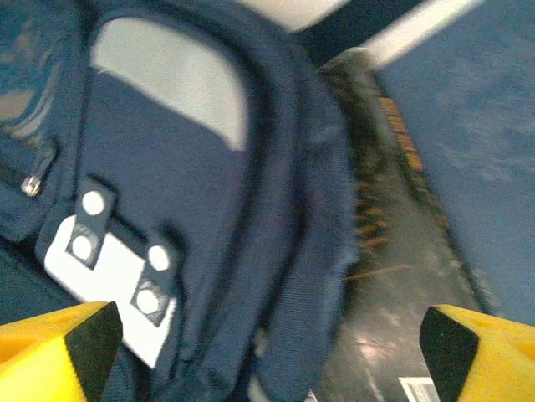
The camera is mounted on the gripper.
Can you tell me how I should move the hand, sideways, vertically and forward or back, to get to the navy fabric at pixel (461, 90)?
Answer: I'd say 8.7 cm to the right, 5.1 cm up and 8.7 cm forward.
